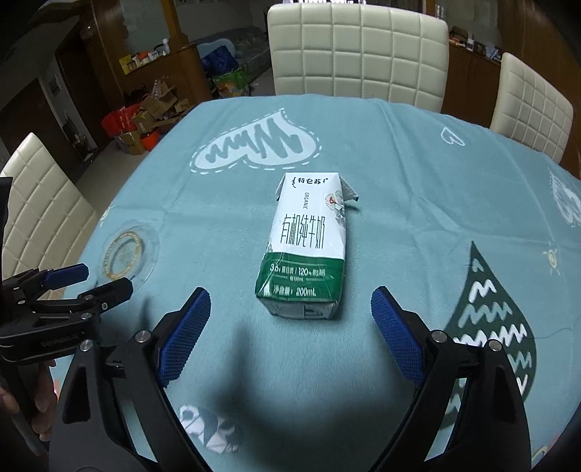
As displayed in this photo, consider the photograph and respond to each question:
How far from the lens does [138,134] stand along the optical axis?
1.709 metres

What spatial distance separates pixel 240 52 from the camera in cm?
218.3

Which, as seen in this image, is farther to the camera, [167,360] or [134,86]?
[134,86]

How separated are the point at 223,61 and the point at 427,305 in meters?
2.698

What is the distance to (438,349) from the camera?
6.1 cm

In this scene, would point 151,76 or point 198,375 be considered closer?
point 198,375

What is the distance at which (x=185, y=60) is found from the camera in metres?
1.336

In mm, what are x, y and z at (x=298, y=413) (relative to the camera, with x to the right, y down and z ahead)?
(5, 113, 107)

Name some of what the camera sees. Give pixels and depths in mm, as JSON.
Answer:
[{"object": "milk carton", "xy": [309, 247], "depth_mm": 130}]

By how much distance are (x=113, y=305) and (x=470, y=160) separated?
41.4 centimetres

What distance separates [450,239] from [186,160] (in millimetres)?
319

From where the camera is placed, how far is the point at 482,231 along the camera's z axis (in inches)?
6.34

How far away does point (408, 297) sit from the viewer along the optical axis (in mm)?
142

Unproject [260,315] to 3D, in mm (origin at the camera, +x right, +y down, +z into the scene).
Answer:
(-21, 57, 148)

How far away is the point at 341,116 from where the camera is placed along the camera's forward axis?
0.947ft

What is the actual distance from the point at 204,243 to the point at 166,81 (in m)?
2.199

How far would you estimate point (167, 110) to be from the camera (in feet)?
5.302

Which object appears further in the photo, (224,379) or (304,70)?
(304,70)
